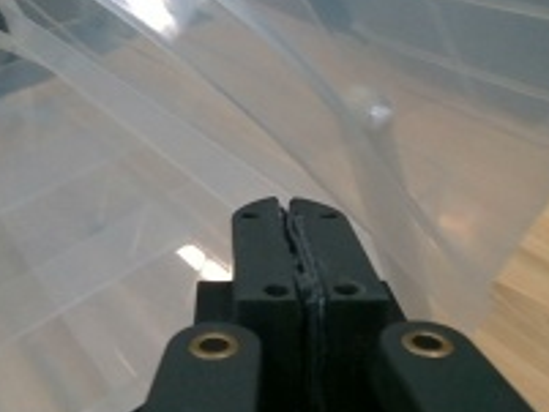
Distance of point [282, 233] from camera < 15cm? Yes.
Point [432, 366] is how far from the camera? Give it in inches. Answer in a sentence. Measured from the camera, point [432, 366] is 2.6in away.
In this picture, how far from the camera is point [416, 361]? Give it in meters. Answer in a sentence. From the lens, point [416, 361] is about 0.067m away.
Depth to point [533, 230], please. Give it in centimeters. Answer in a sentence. The range from the camera to point [533, 230] is 42.1cm.
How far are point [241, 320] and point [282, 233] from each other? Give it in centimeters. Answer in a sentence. The direct distance between point [241, 320] and point [282, 233] works out to 2.6cm.
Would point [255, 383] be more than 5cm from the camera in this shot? Yes.
